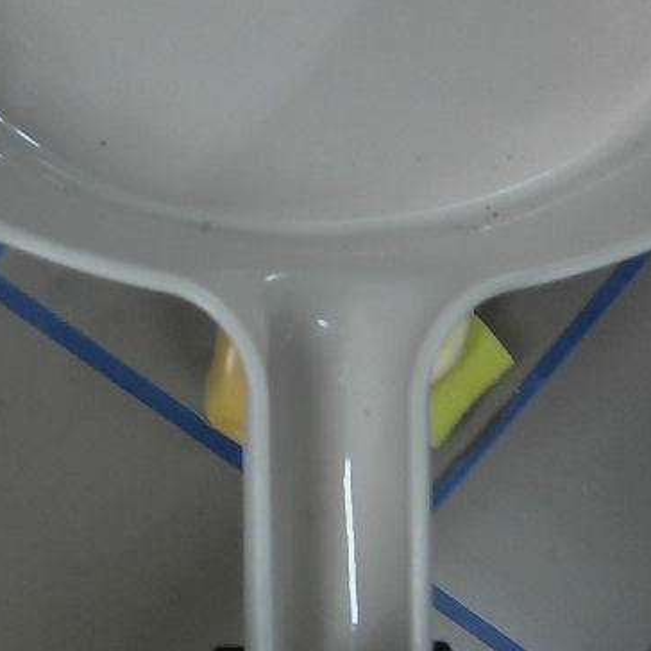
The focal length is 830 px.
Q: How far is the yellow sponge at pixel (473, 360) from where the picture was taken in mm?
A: The depth is 374 mm.
